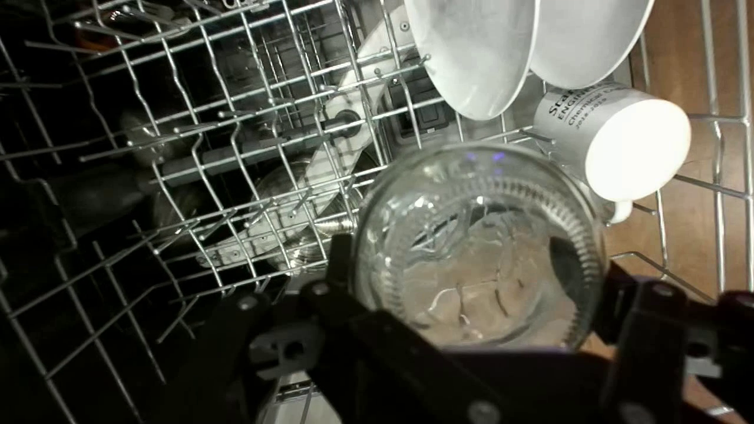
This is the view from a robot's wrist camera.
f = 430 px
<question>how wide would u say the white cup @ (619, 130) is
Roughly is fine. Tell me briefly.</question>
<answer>The estimated width of the white cup @ (619, 130) is 80mm.</answer>
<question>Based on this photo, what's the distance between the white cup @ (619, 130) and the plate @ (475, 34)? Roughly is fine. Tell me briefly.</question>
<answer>The direct distance between the white cup @ (619, 130) and the plate @ (475, 34) works out to 126mm.</answer>
